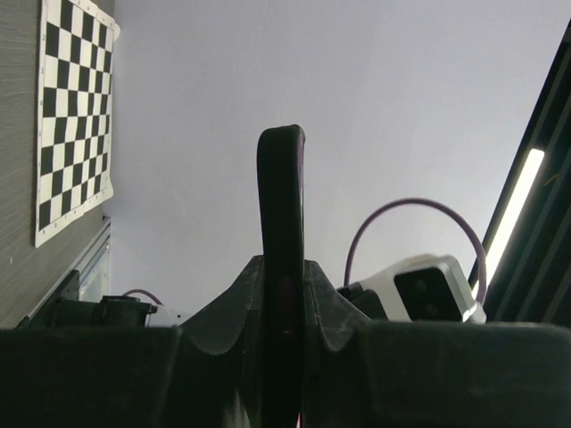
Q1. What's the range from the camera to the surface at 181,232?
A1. 892 mm

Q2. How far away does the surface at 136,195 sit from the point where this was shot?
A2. 850 mm

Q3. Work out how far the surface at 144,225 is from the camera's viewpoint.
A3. 876 mm

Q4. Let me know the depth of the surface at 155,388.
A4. 34 mm

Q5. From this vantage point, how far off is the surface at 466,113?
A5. 868 mm

